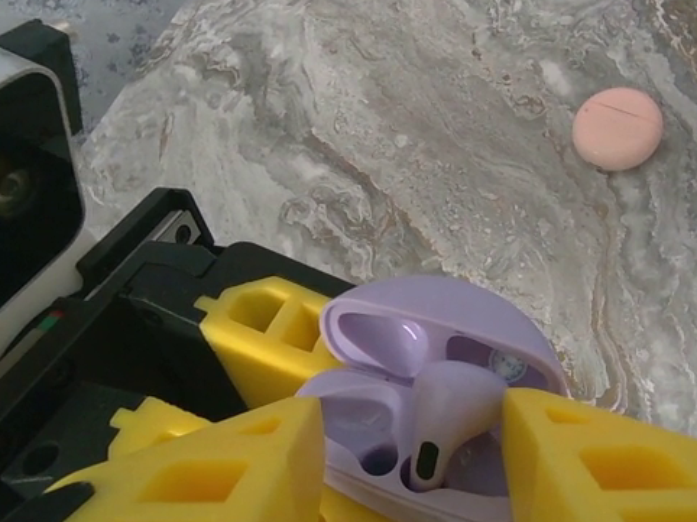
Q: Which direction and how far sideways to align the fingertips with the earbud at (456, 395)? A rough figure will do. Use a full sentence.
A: The left-right offset of the earbud at (456, 395) with respect to the end effector is 8 millimeters to the right.
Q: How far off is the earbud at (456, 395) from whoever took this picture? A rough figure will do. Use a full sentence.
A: The depth at the earbud at (456, 395) is 95 millimeters.
